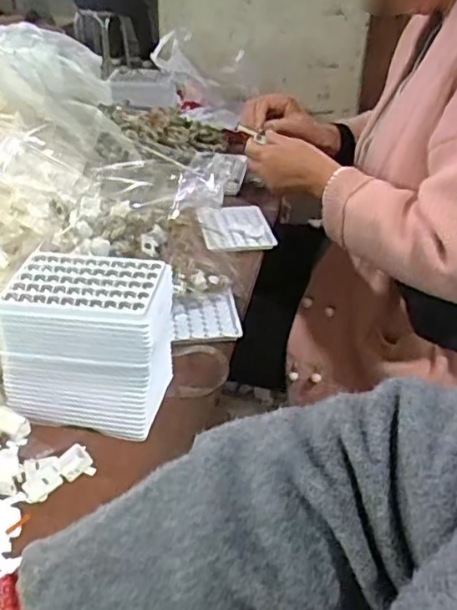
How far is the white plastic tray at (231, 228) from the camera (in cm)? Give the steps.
Opposite edges: (200, 230), (270, 227)
True span ≈ 9.9 cm
Span in pixels = sqrt((270 - 200)^2 + (230 - 227)^2) = 70 px
Focal length ≈ 630 px
Distance = focal length * true span / span in pixels = 630 * 9.9 / 70 = 89.1 cm
